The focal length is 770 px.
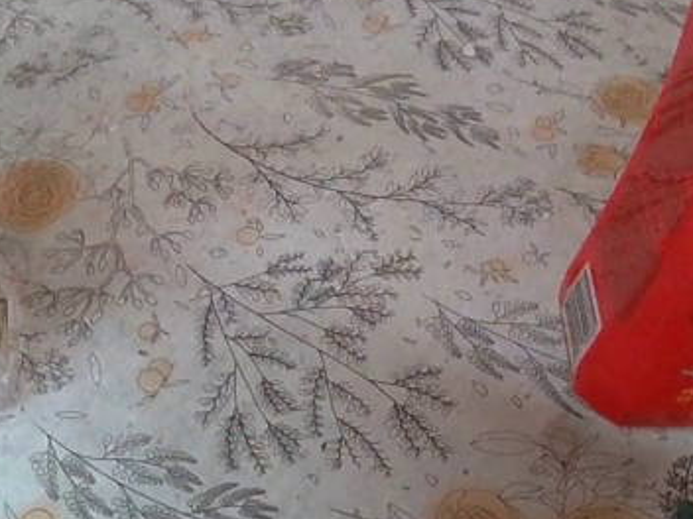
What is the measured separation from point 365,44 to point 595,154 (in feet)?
0.384

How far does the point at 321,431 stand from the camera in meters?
0.255

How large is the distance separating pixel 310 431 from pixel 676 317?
0.388 feet

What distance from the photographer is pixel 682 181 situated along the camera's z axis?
0.178 metres

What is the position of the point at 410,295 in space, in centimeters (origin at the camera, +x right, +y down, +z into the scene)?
(2.3, 1.4, 28.5)

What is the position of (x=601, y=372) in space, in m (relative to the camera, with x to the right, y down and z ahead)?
(0.076, 0.034, 0.234)

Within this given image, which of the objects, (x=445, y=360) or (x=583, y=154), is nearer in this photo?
(x=445, y=360)

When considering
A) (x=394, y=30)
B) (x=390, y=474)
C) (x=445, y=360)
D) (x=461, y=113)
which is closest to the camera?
(x=390, y=474)

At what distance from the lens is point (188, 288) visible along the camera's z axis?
288mm

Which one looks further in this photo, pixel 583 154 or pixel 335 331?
pixel 583 154

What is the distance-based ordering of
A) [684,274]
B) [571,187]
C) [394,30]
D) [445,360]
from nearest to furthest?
[684,274], [445,360], [571,187], [394,30]

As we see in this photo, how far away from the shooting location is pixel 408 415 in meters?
0.258

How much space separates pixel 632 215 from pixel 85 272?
197mm

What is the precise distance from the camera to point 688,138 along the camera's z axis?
0.573 ft

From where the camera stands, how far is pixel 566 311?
26.0 centimetres

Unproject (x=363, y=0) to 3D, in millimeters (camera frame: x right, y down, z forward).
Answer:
(7, -127, 383)

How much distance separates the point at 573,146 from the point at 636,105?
0.123ft

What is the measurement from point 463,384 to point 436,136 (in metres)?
0.115

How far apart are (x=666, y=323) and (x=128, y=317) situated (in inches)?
7.14

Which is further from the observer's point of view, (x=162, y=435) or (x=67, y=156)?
(x=67, y=156)

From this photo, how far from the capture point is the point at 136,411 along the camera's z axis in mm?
259

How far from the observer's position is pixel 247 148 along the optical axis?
0.328m

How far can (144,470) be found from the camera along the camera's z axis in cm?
24.7
